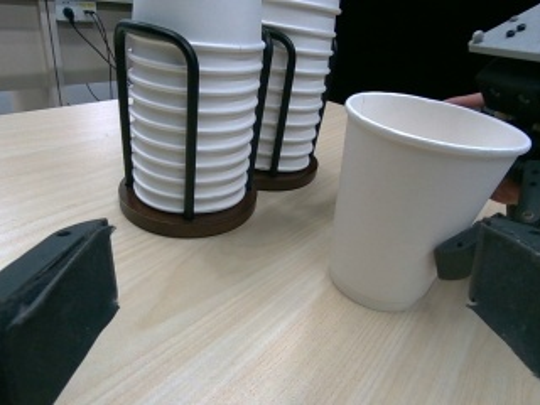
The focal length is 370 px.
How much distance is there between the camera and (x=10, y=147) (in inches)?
13.12

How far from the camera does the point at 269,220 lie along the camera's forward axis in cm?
28.5

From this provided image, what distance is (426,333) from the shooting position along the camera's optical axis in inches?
8.17

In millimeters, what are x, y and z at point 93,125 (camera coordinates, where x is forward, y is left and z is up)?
(407, 198, 87)

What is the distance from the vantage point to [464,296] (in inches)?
9.46

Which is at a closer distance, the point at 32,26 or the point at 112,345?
the point at 112,345

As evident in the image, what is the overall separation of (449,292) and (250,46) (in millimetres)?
200

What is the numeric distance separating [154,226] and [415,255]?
0.164 m

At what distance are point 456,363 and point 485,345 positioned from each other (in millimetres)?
28

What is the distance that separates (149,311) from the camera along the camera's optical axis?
0.629 ft

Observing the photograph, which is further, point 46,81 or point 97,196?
point 46,81

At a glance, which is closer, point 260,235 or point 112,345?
point 112,345

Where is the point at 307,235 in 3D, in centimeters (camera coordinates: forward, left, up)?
(27.4, -2.8, -2.4)

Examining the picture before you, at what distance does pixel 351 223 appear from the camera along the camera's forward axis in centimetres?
20.1

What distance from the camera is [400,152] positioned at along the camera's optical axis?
0.164 metres

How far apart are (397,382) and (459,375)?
0.036 m

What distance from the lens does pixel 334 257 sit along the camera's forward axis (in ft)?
0.735
